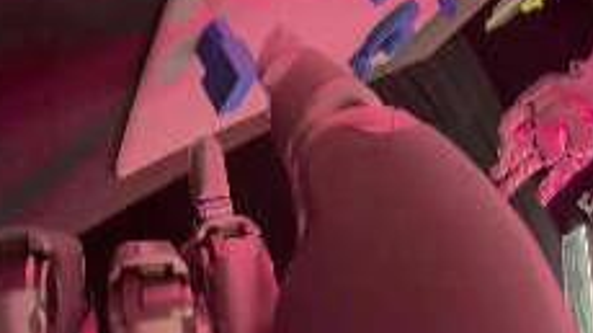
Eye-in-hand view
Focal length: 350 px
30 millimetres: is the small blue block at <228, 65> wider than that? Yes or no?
no
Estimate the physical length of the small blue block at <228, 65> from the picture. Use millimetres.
28 millimetres
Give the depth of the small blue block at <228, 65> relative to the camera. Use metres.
0.124 metres
